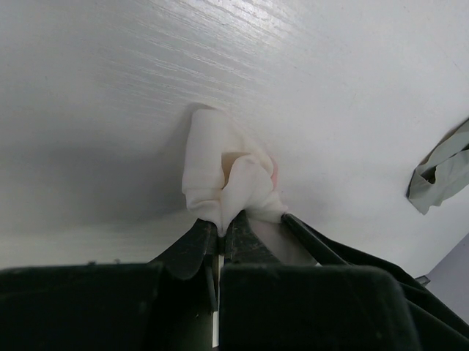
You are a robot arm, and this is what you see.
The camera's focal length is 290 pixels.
Distance from the claw tips to the pale pink-white underwear at pixel 223,171 is estimated at 2.4 cm.
